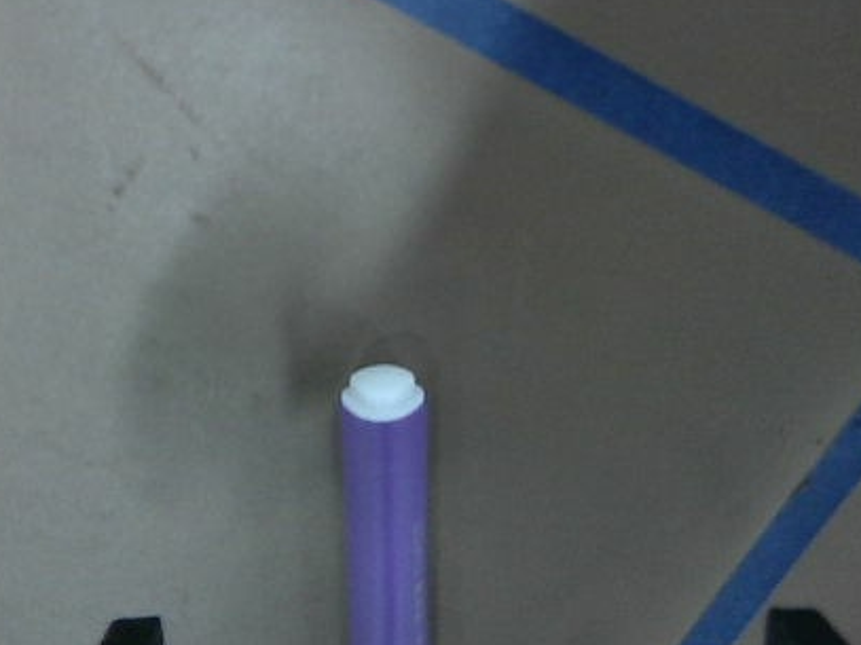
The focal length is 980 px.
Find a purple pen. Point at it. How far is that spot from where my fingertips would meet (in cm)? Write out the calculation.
Where the fingertips would meet: at (458, 634), depth ≈ 16.0 cm
Purple pen: at (383, 404), depth ≈ 17.7 cm
Ahead = object depth - fingertip depth = 17.7 - 16.0 = 1.7 cm
Right of the fingertips ≈ -1.2 cm
Down from the fingertips ≈ -3.5 cm
Distance = √(ahead² + right² + down²) = √(1.7² + (-1.2)² + (-3.5)²) = 4.1 cm
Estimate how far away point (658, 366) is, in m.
0.186
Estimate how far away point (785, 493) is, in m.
0.195
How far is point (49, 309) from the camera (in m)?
0.181
